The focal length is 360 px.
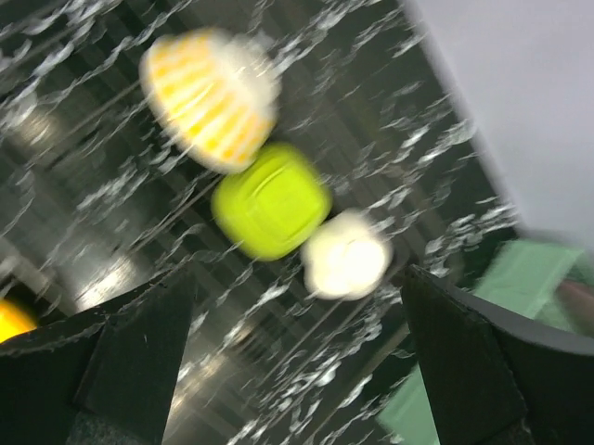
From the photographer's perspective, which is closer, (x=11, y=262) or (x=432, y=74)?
(x=11, y=262)

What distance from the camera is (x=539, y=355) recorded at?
0.209 ft

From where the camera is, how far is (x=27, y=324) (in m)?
0.270

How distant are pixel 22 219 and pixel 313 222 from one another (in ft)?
0.847

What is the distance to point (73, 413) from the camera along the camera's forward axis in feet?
0.231

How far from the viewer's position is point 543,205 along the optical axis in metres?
0.489

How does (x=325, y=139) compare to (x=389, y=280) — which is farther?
(x=389, y=280)

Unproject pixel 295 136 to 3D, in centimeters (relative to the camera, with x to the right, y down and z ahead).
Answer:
(-0.6, -9.9, 40.0)

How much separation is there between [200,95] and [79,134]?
0.480 ft

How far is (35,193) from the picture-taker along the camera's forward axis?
1.045 feet

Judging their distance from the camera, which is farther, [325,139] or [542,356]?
[325,139]

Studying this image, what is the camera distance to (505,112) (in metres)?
0.438

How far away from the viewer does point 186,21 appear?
0.349 meters

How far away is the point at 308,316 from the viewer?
16.83 inches

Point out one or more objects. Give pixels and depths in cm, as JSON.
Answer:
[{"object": "racked lime green bowl", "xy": [272, 200], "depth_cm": 32.6}]

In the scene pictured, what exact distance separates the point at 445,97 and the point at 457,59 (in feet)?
0.152

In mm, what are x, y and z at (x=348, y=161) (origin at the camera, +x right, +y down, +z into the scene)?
(56, -76, 426)

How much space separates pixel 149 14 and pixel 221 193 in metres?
0.180
